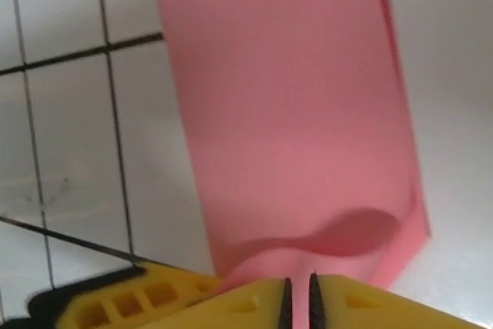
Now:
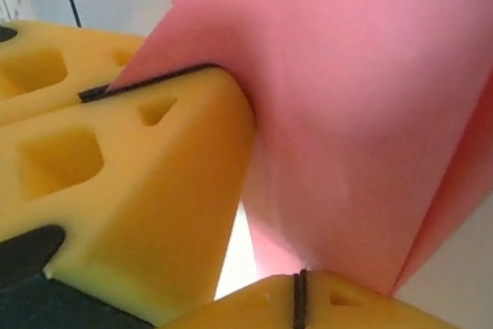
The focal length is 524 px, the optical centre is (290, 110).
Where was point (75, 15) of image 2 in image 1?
[128, 220]
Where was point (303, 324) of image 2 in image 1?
on the gripper
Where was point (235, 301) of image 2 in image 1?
on the gripper
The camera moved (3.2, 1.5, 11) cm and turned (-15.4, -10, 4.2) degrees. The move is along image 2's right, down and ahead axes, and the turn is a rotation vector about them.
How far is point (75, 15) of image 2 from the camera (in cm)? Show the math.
Same point in image 1: (128, 220)
Lens distortion: small
With the camera's turn undone = (128, 220) rotated by (15.4, 10, -4.2) degrees = (230, 84)
Parallax in x = 230 - 75 = 155 px
Pixels from centre = 230 - 290 = -60 px
Depth = (focal length × move right - pixels from centre × move ahead) / parallax = (524 × 3.2 - (-60) × 11) / 155 = (1676.8 - (-660)) / 155 = 2336.8 / 155 = 15.1 cm
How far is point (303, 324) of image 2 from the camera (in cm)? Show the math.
Same point in image 1: it moves with the camera, so can't triangulate
Depth by eye ≈ 7.1 cm
